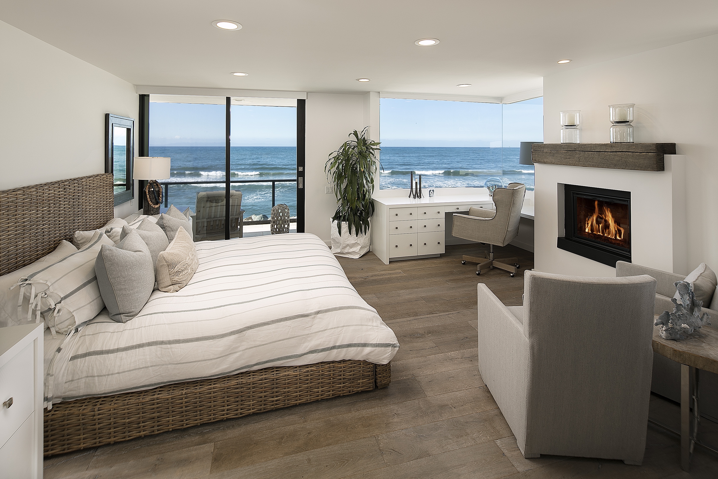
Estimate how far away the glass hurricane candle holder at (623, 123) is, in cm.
348.2
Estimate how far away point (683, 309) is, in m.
1.852
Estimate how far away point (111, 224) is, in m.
2.873
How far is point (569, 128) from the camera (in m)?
4.105
